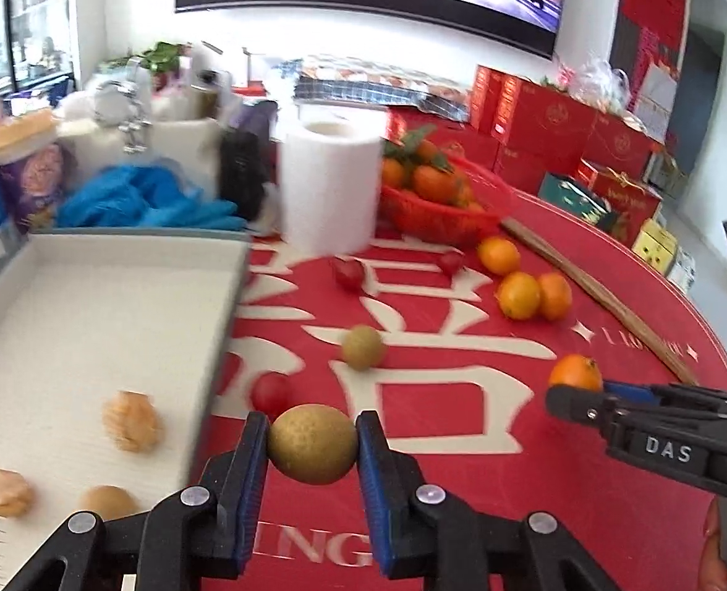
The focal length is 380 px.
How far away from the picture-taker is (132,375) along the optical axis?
190 mm

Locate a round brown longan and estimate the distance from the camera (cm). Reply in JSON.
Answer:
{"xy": [312, 442], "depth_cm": 9.9}

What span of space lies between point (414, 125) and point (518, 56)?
0.935m

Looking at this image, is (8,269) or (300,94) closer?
(8,269)

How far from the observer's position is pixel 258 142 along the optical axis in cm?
29.4

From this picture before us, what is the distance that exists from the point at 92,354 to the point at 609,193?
1732mm

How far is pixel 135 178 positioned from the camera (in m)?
0.271

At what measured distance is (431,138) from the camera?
1368 mm

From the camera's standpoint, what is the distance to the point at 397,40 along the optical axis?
158.0 cm

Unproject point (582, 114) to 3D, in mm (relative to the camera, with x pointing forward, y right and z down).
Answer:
(1268, 936, -763)

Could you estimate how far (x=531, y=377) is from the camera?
246 mm

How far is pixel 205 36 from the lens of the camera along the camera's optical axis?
1.456 m

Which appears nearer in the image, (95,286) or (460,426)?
(460,426)

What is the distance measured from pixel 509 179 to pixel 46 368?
5.239ft

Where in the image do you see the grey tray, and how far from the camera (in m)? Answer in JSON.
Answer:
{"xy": [221, 333], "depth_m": 0.190}

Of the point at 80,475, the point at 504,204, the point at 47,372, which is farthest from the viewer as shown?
the point at 504,204

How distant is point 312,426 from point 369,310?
6.73 inches

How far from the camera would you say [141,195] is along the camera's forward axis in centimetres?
27.8

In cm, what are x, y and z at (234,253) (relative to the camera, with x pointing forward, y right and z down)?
(26.5, -9.3, -3.1)
